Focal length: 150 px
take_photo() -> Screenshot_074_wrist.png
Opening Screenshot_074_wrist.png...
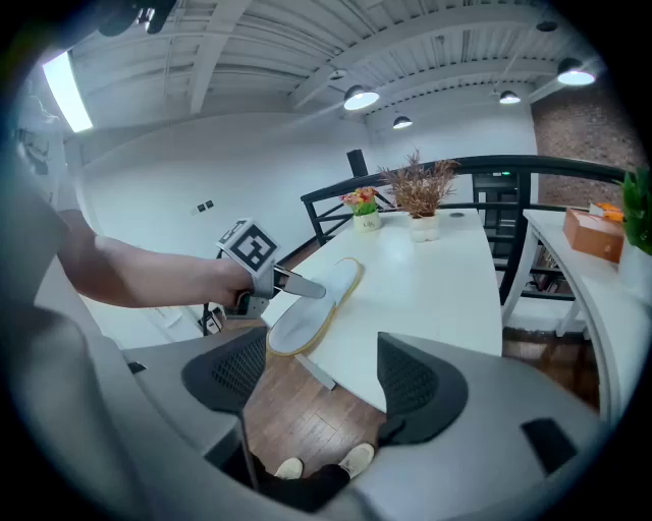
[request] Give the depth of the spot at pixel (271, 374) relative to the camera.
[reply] 39.3 in.
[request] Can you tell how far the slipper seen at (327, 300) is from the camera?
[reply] 14.3 in.
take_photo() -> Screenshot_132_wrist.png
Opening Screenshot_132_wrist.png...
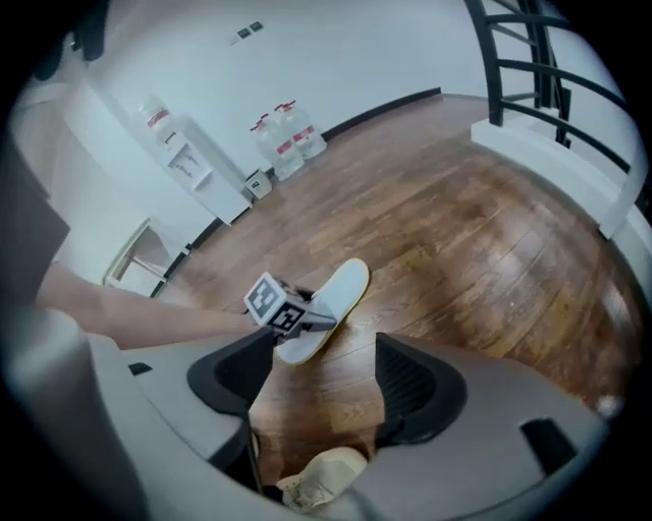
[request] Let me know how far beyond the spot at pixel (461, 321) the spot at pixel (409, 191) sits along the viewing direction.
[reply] 10.7 in.
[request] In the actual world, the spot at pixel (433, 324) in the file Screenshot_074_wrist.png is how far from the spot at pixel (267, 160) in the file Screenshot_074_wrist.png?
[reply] 125.0 in.
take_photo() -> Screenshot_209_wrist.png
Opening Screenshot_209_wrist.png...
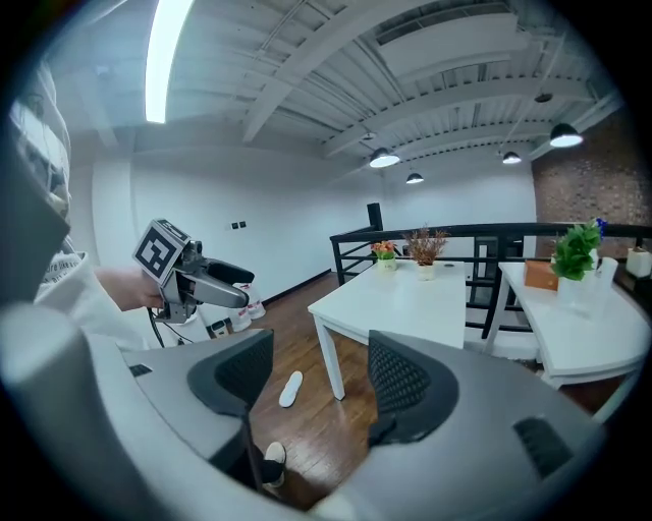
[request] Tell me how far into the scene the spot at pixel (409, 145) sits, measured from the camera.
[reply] 157.1 in.
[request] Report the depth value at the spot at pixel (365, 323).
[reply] 22.2 in.
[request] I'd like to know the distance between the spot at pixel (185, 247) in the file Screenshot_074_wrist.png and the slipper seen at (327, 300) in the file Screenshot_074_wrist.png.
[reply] 93.4 in.
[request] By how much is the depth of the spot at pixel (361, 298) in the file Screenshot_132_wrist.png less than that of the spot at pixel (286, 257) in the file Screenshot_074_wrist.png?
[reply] 99.7 in.
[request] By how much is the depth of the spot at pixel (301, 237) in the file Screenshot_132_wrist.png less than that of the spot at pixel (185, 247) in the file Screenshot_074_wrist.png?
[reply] 40.0 in.
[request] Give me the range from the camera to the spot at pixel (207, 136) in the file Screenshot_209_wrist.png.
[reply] 69.2 in.
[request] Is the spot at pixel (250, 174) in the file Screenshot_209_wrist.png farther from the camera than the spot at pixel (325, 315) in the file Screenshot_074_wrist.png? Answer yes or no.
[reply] Yes.
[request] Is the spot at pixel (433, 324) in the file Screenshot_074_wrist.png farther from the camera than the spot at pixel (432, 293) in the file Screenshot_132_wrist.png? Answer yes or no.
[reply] No.
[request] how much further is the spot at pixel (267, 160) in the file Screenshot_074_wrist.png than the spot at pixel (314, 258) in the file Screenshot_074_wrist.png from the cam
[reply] 70.6 in.
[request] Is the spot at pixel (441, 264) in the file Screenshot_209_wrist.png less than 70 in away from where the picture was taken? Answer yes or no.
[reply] Yes.
